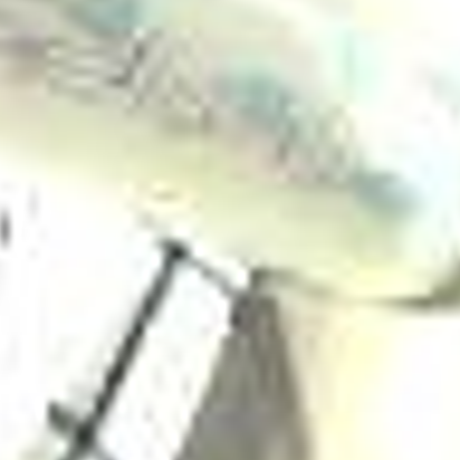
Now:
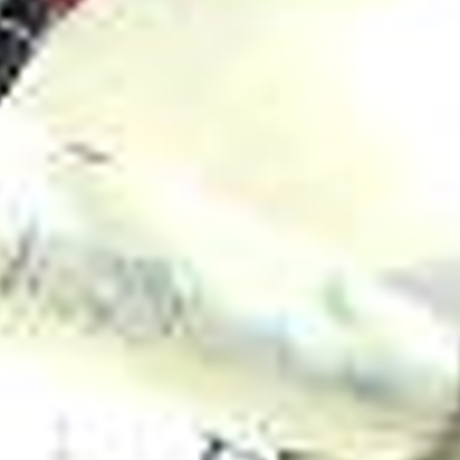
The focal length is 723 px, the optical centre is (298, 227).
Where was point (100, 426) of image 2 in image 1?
[47, 227]
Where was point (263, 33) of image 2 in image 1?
out of view
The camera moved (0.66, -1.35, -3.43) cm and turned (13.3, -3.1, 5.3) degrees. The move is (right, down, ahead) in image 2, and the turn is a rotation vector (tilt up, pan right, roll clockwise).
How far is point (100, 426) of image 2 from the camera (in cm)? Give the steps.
In image 1: (47, 227)
Lens distortion: too large to triangulate
Depth ≈ 29.3 cm
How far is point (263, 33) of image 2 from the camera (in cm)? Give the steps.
In image 1: out of view, so can't triangulate
Depth ≈ 35.0 cm
